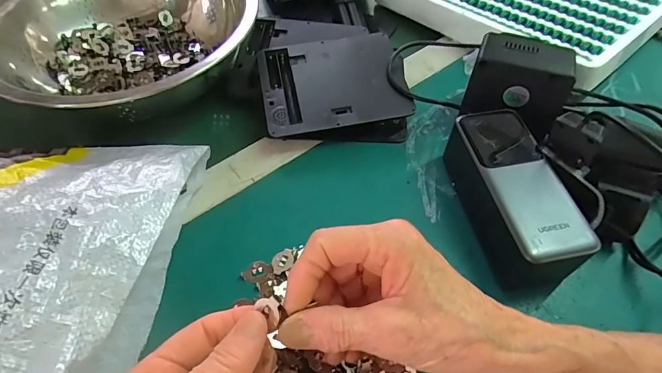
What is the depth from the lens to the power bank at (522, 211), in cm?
30.0
